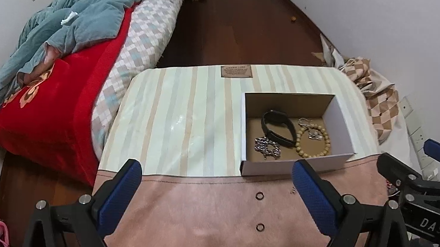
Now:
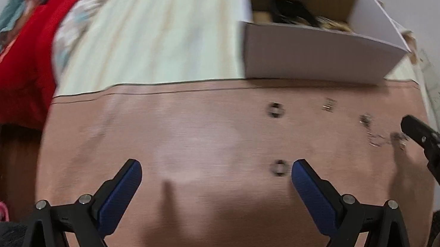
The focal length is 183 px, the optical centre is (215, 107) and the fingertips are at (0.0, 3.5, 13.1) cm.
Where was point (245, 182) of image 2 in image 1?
[240, 234]
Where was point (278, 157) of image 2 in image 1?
[259, 222]
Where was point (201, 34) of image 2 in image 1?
[214, 141]
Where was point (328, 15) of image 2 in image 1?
[308, 115]
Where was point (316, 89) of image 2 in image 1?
[287, 180]
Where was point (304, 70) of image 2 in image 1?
[279, 172]
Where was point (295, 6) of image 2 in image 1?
[281, 117]
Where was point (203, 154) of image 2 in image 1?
[216, 220]
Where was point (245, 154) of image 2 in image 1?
[240, 220]
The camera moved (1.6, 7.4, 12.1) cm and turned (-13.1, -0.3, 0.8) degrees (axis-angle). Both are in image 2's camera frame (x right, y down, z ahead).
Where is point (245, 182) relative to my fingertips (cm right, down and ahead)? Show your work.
Match in image 1: (240, 234)
Lens distortion: too large to triangulate
Estimated depth: about 13.9 cm
Right of the camera: about 2.4 cm
Down from the camera: about 6.2 cm
Offset = (right, down, depth) - fingertips = (2.4, 6.2, 13.9) - (0.0, 3.5, 13.1) = (2.4, 2.7, 0.8) cm
Is that point where the fingertips would close? no
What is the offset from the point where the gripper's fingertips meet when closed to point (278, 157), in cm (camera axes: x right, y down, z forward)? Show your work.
Match in image 1: (259, 222)
Lens distortion: too large to triangulate
Estimated depth: about 14.4 cm
Right of the camera: about 5.3 cm
Down from the camera: about 4.3 cm
Offset = (right, down, depth) - fingertips = (5.3, 4.3, 14.4) - (0.0, 3.5, 13.1) = (5.3, 0.8, 1.3) cm
Is that point where the fingertips would close? no
